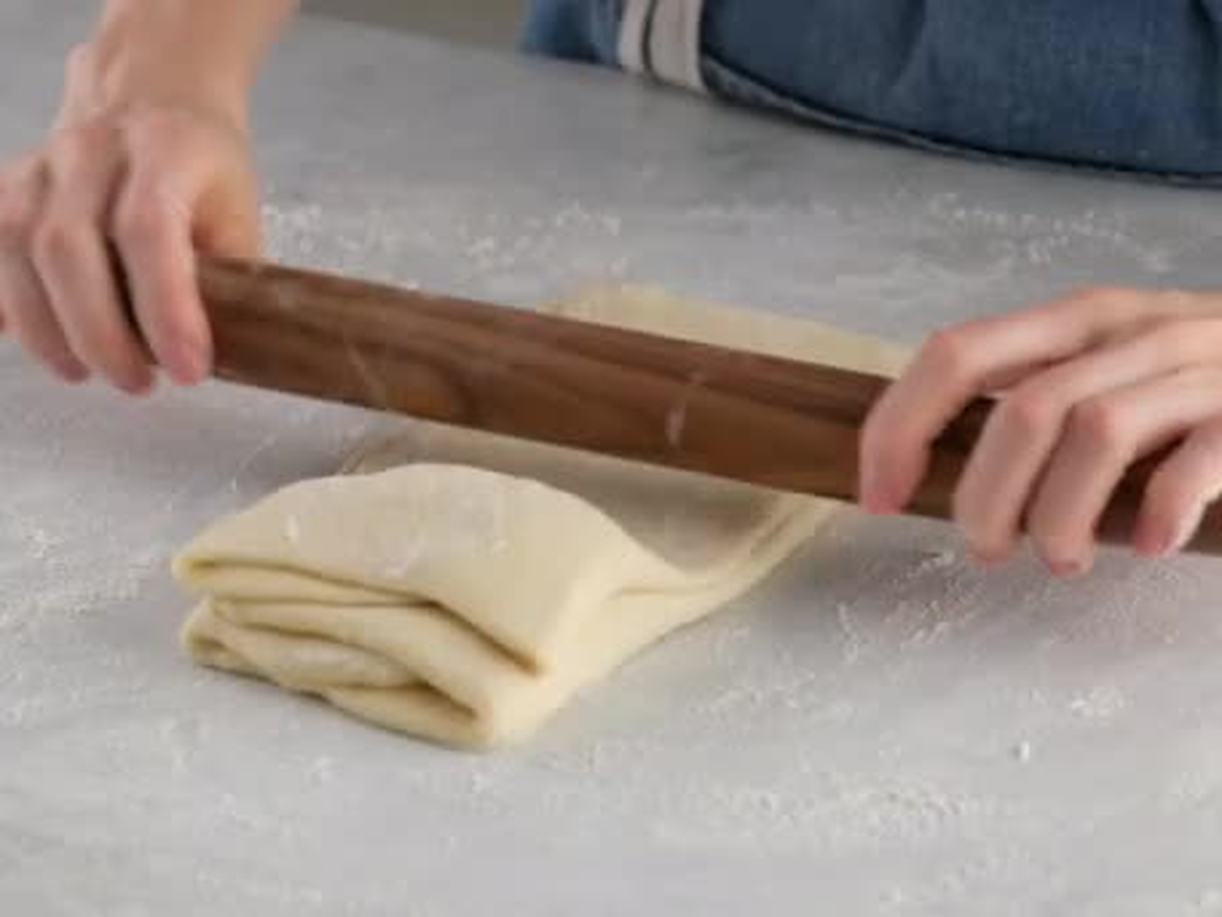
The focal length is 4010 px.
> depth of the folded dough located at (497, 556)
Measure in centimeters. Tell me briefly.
Looking through the camera, the folded dough located at (497, 556) is about 112.0 centimeters away.
